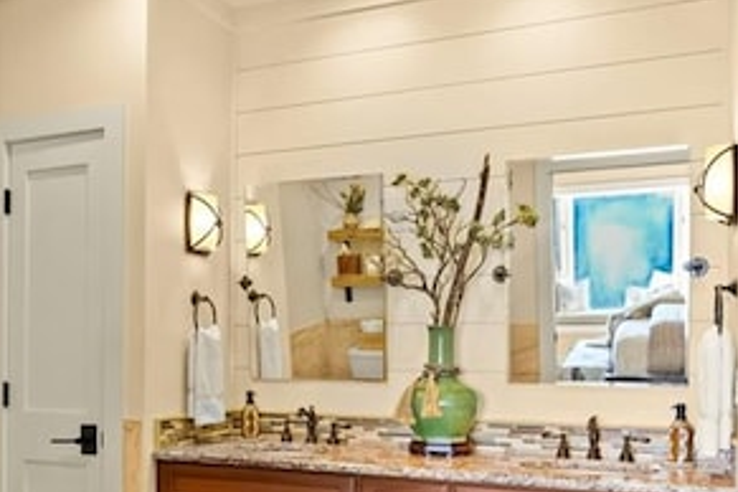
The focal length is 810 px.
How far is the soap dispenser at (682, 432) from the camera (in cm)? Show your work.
Opposite edges: (682, 402), (682, 463)
Physical span: about 21.2 cm
Span in the image = 463 - 402 = 61 px
Depth = focal length * physical span / span in the image = 810 * 21.2 / 61 = 281.5 cm
